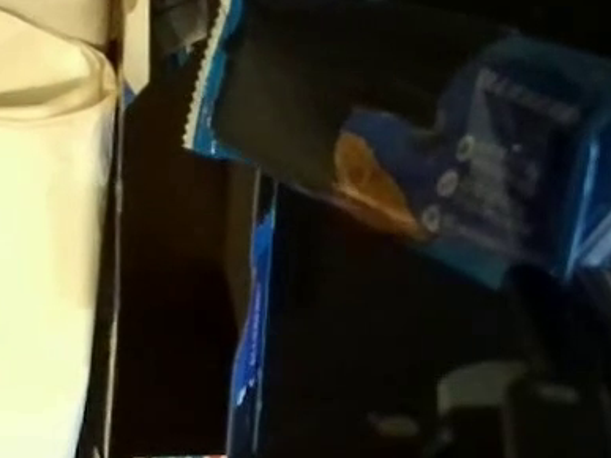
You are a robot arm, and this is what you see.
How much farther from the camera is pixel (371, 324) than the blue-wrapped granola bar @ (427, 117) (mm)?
Around 320 mm
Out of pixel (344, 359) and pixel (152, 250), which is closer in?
Pixel (152, 250)
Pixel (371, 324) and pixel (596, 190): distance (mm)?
Around 338 mm
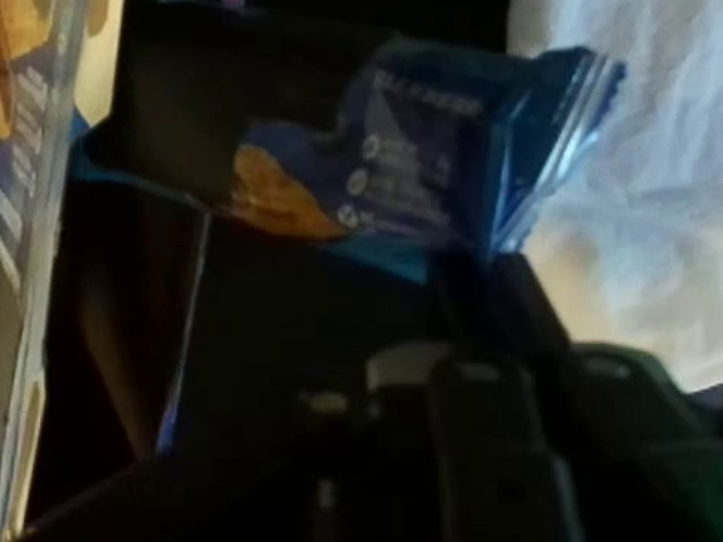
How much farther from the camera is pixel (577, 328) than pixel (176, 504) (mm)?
Around 386 mm
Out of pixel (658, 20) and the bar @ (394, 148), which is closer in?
The bar @ (394, 148)
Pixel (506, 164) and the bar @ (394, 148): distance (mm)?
Around 18 mm
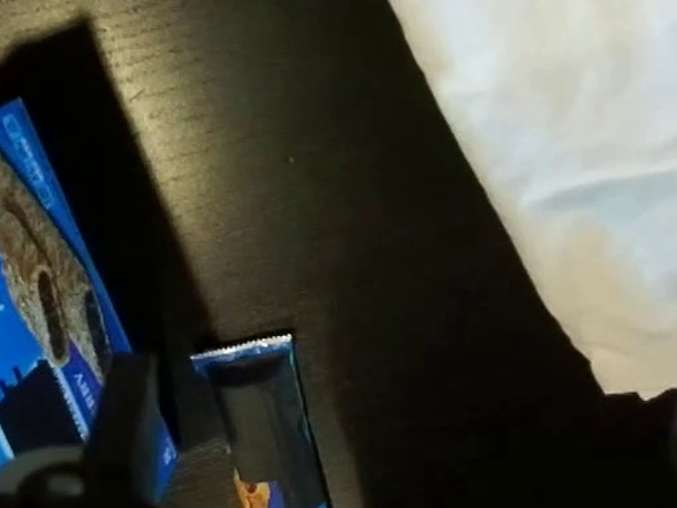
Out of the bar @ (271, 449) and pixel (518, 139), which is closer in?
Pixel (518, 139)
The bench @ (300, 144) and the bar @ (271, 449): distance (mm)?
Around 163 mm
